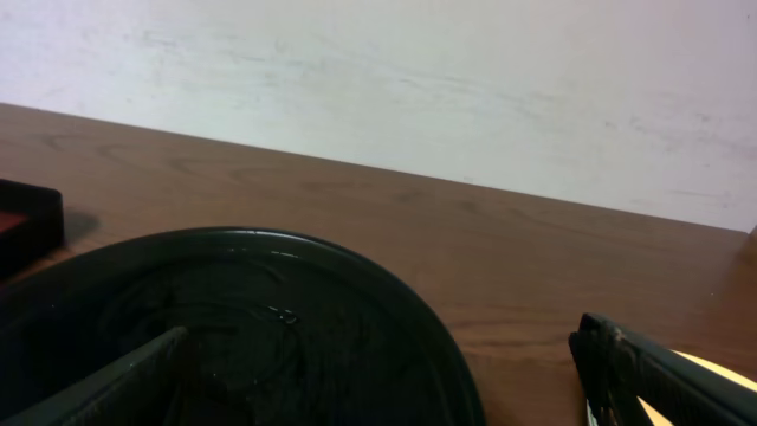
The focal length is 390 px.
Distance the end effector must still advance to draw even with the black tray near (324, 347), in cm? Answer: around 16.0 centimeters
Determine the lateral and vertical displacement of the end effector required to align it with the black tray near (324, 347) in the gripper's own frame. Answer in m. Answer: 0.041 meters left, 0.153 meters down
